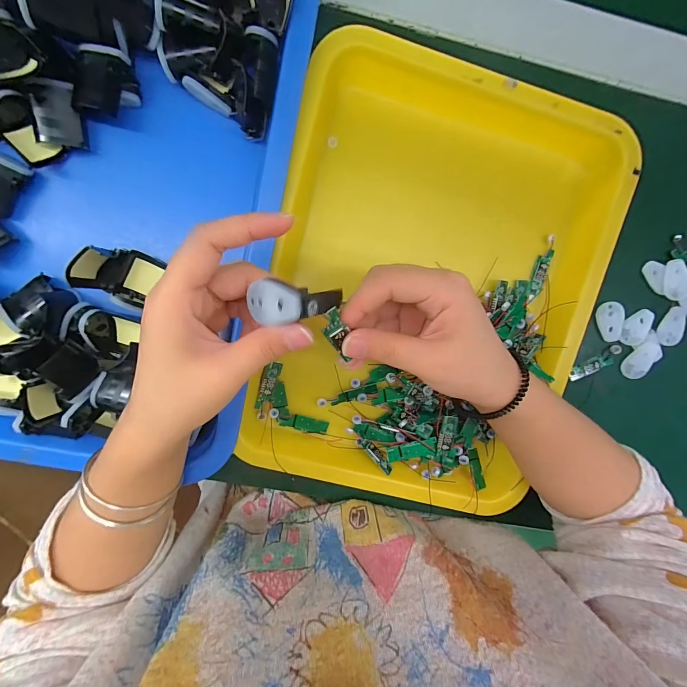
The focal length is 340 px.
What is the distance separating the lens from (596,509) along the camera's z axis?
243 mm

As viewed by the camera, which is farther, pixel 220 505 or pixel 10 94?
pixel 220 505

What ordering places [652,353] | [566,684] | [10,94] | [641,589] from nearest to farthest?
1. [566,684]
2. [641,589]
3. [10,94]
4. [652,353]

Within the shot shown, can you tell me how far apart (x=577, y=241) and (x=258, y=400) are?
0.964 feet

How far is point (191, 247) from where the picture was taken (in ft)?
0.483

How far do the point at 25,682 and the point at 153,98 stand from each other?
1.268 ft

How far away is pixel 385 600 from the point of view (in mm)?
217

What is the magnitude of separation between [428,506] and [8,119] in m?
0.429

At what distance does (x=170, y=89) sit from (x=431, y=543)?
0.400 m

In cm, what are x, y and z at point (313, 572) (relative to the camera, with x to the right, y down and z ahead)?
(-2.1, 16.4, 24.0)

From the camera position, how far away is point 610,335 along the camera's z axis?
1.003 feet

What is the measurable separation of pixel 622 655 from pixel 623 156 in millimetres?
324

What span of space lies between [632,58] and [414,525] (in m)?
0.477

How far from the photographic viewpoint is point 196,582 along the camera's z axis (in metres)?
0.234

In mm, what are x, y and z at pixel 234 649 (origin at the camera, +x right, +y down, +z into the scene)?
(-62, 174, 191)

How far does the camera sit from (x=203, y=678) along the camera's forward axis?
18.1cm

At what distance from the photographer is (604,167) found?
0.261 metres

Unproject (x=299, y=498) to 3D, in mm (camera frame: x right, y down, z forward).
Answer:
(-43, 149, 323)

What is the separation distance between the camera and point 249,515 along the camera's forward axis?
0.311 metres

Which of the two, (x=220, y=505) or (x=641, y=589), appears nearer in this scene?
(x=641, y=589)

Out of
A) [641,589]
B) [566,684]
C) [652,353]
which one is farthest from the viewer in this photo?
[652,353]

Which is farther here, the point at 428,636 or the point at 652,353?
the point at 652,353

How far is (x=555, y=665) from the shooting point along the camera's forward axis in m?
0.183
